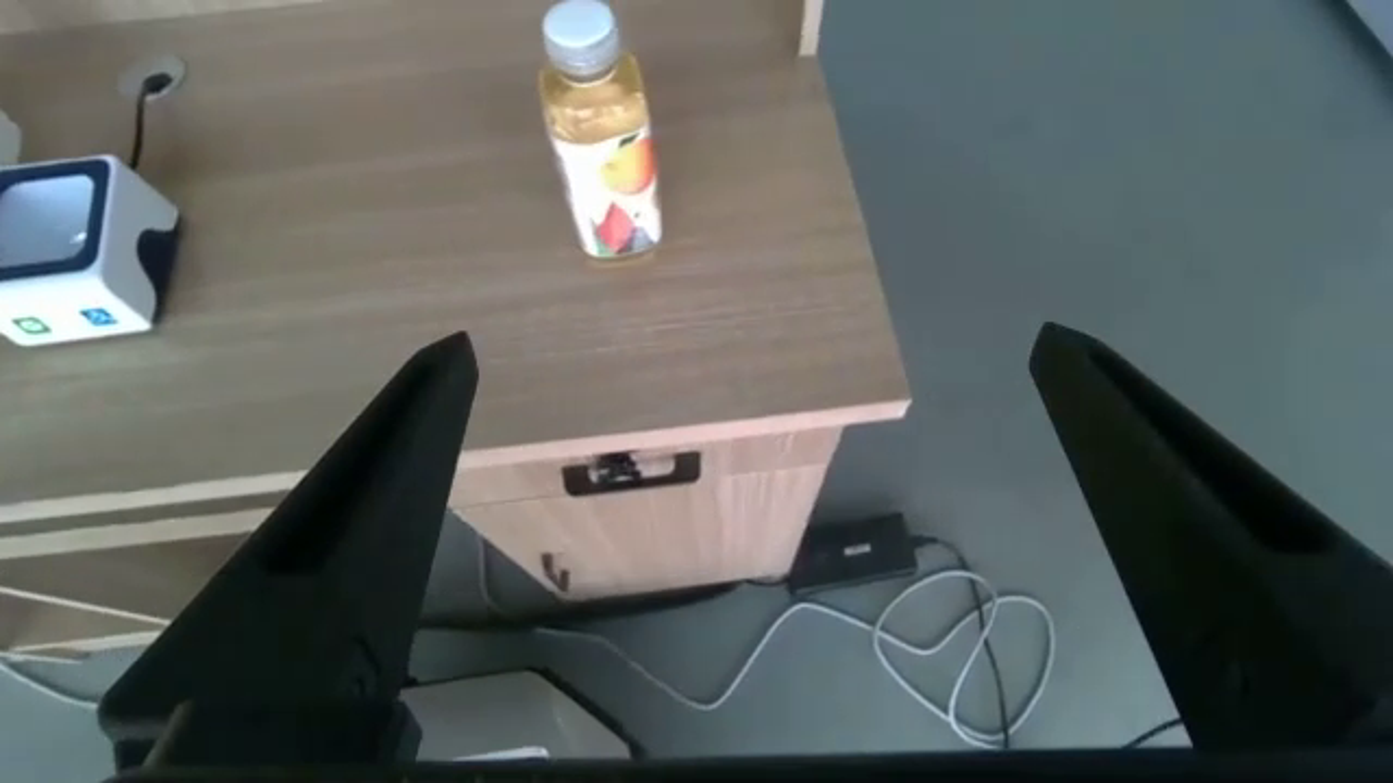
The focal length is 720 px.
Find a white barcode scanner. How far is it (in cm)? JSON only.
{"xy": [64, 249], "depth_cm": 46.9}
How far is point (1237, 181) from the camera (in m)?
1.479
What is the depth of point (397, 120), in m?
0.594
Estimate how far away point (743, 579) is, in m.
1.056
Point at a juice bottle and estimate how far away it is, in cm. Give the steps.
Position in the image: (597, 133)
Endpoints: (550, 136), (649, 119)
Size in pixels = sqrt((649 - 550)^2 + (136 - 119)^2) = 100 px
Physical size: about 5.9 cm
Depth = focal length * physical size / size in pixels = 720 * 5.9 / 100 = 42.5 cm
